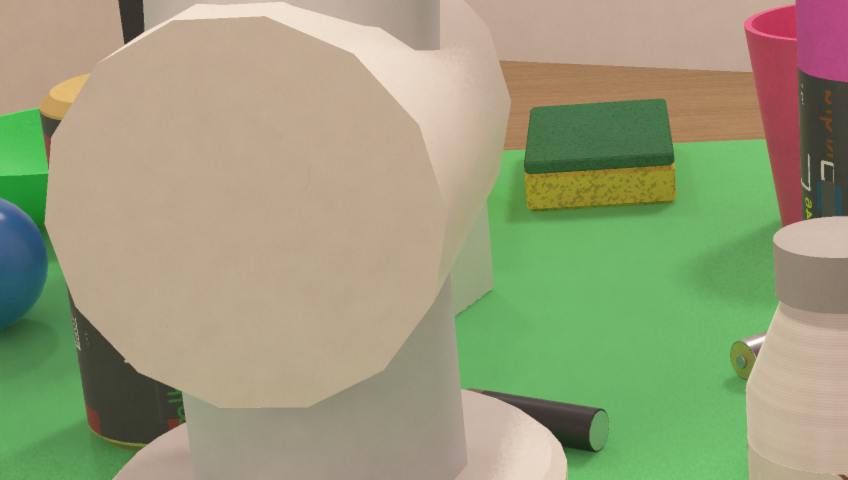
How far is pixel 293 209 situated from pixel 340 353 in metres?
0.038

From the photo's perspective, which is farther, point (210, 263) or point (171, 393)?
point (171, 393)

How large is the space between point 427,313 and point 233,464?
0.215ft

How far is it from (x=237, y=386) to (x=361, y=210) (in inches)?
2.27

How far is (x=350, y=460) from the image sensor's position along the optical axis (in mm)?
502

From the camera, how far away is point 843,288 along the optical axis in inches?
16.54

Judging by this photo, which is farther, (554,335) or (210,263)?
(554,335)

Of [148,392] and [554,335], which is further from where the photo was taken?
[554,335]

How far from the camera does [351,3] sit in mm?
467

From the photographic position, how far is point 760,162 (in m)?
0.922

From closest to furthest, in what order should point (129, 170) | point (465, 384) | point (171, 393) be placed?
point (129, 170)
point (171, 393)
point (465, 384)

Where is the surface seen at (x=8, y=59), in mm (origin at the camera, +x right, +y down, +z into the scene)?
(-940, -408, 4350)

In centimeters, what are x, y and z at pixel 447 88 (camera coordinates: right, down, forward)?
(0.6, -3.8, 48.5)

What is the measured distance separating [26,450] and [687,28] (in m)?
3.916

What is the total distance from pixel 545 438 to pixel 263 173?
0.135 meters

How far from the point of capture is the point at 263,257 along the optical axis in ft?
1.532

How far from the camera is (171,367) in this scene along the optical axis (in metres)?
0.481

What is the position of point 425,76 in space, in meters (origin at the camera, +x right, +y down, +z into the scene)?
(0.000, -0.041, 0.477)

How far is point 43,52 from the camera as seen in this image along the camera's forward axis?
14.569ft

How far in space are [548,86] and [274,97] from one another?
403.2 cm

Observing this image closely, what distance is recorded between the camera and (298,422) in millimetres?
498

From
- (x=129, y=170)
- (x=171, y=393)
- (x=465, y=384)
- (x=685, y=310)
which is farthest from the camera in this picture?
(x=685, y=310)

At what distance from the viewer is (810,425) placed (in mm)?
425
